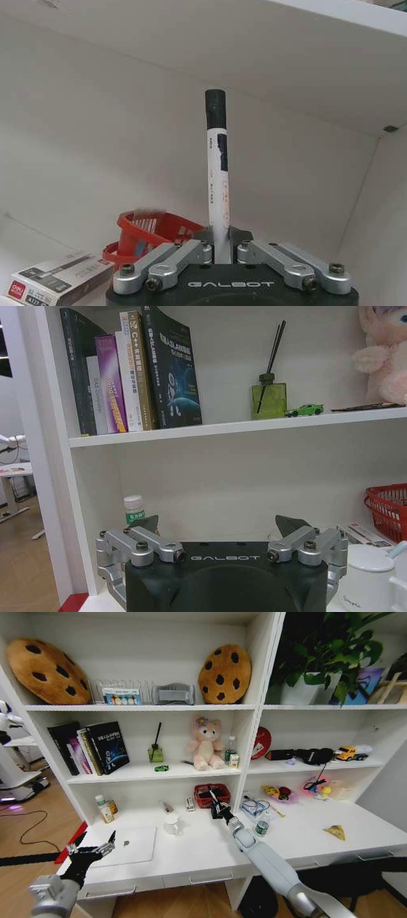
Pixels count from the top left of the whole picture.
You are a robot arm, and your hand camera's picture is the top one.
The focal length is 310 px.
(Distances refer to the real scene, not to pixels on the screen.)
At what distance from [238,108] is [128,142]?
179mm

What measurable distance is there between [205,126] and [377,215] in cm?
25.8

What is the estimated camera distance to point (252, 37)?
0.306 m

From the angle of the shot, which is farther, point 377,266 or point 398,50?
point 377,266

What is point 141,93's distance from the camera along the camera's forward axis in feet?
1.656

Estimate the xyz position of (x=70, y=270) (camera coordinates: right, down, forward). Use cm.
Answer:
(-15.5, 13.7, 35.8)

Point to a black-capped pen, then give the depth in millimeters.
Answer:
(218, 179), 209 millimeters

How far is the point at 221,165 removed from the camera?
0.212m

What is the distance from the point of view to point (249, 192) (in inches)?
17.78

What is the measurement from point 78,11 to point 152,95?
0.151 meters

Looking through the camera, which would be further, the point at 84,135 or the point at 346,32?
the point at 84,135

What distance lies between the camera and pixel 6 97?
0.552 m

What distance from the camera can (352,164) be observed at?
1.428ft

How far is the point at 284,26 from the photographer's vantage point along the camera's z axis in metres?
0.266

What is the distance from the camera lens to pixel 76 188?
50.1cm

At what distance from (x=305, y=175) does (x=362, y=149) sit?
0.284 ft

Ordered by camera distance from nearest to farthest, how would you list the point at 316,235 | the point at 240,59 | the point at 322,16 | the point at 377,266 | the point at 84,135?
the point at 322,16
the point at 377,266
the point at 240,59
the point at 316,235
the point at 84,135

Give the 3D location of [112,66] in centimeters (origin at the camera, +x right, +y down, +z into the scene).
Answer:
(-15.0, -14.2, 52.2)
